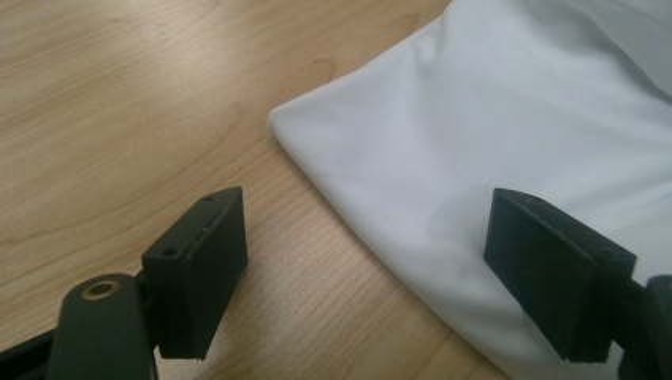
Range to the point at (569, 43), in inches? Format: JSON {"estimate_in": 5.3}
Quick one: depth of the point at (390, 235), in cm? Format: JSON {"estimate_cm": 9.2}
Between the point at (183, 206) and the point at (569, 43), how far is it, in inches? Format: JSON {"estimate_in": 6.2}
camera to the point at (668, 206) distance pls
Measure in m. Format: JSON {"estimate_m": 0.097}
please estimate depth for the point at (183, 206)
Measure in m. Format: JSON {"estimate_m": 0.111}
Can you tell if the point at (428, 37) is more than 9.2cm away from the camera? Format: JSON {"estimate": true}
